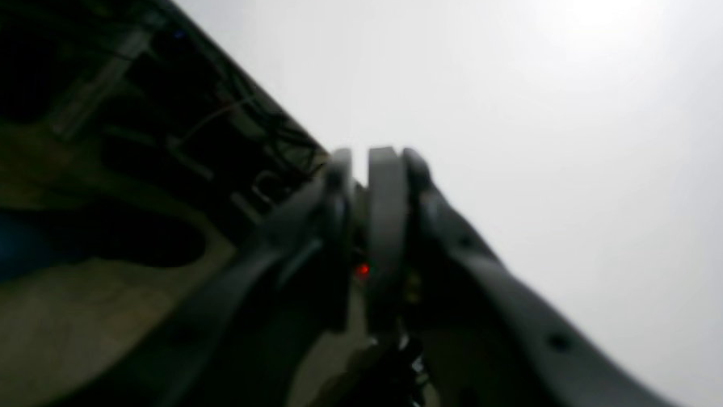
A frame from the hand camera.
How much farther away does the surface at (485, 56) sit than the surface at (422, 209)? The surface at (485, 56) is 0.06 metres farther back.
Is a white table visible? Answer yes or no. yes
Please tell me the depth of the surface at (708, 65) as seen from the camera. About 0.15 metres from the camera.
